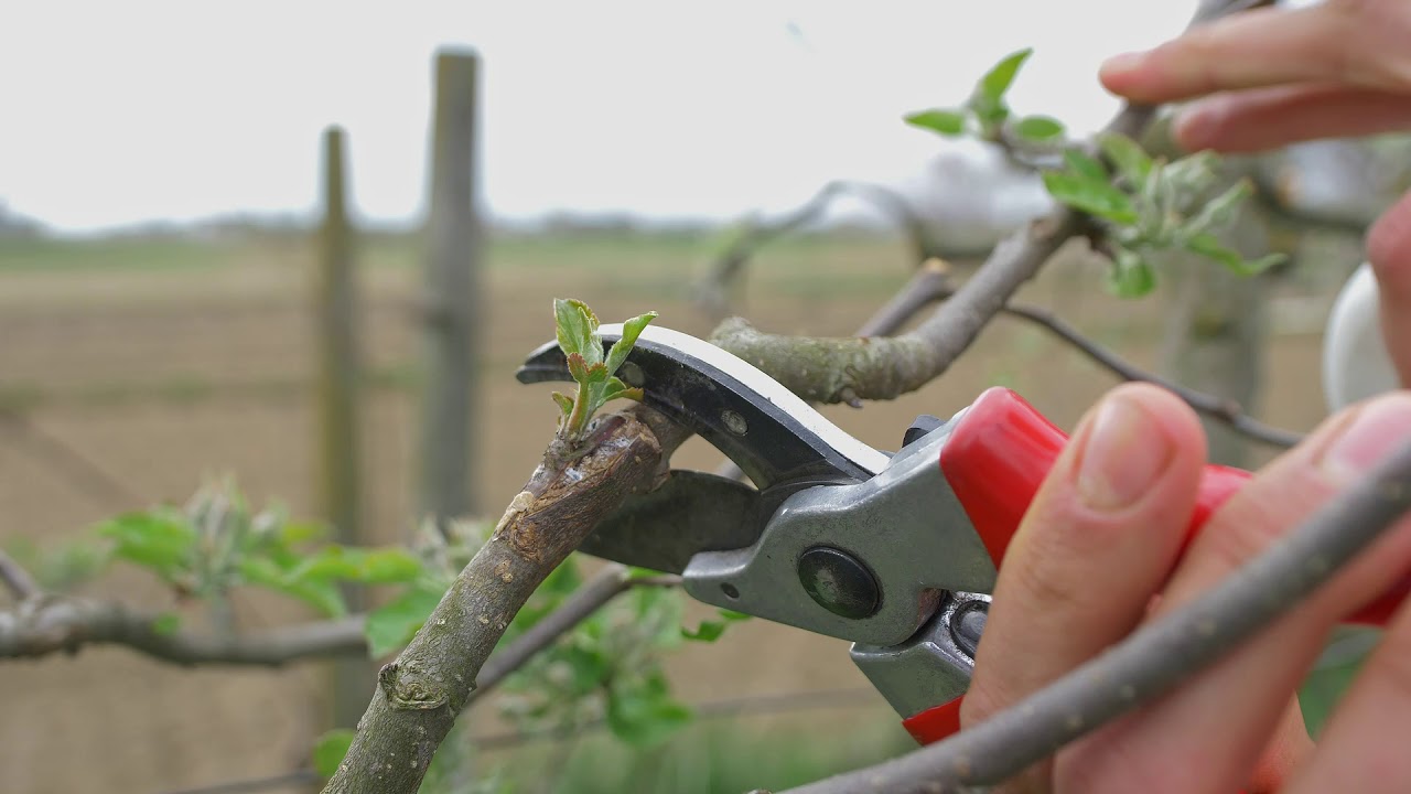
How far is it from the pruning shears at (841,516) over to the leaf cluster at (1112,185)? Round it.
about 12 centimeters

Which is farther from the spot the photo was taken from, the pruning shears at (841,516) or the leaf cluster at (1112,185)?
the leaf cluster

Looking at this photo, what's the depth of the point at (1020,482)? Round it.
about 24 centimeters

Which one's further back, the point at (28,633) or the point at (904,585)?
the point at (28,633)

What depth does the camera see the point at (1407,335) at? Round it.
about 29 centimeters

